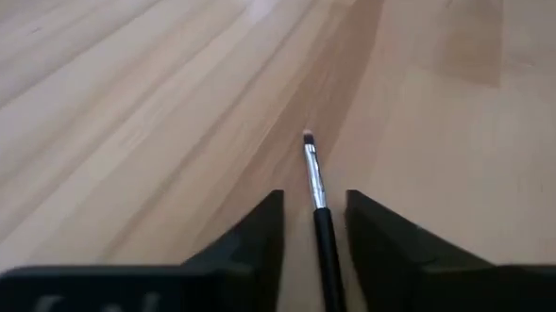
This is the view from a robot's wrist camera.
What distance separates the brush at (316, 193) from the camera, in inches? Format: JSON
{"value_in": 3.3}
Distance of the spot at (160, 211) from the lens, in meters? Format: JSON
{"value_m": 0.084}
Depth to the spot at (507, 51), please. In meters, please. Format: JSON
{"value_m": 0.125}
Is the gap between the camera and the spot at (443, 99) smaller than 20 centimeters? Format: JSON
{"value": true}
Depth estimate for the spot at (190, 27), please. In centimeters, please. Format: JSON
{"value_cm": 13.4}
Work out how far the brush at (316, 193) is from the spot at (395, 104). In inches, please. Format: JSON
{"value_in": 1.8}
